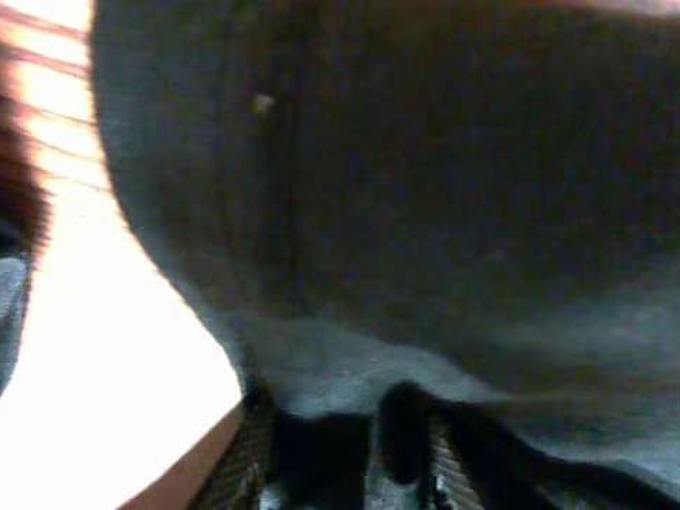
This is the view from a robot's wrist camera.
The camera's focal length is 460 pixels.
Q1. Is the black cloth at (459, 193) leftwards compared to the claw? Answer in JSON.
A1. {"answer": false}

